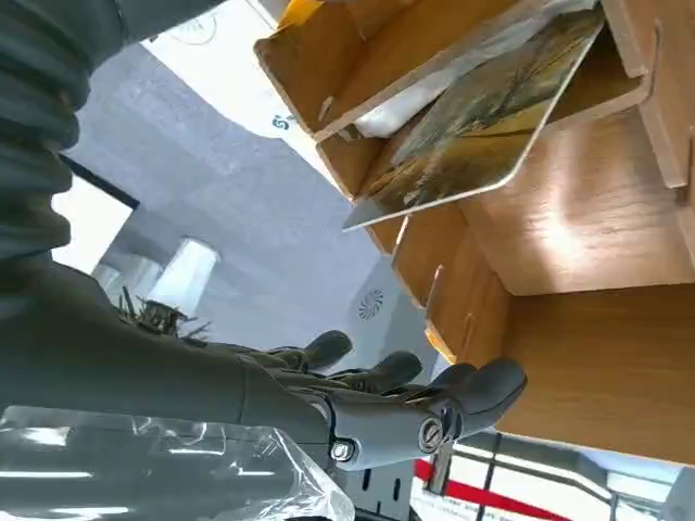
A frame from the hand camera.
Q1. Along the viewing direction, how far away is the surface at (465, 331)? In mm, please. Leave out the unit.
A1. 189

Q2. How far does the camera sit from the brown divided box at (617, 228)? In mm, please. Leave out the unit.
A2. 158

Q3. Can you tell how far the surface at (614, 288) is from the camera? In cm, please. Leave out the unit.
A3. 17.6

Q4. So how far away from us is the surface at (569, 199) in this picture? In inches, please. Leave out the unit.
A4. 6.3

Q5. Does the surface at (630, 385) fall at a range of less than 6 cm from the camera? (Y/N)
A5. N

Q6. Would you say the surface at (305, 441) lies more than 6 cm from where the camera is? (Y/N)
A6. Y

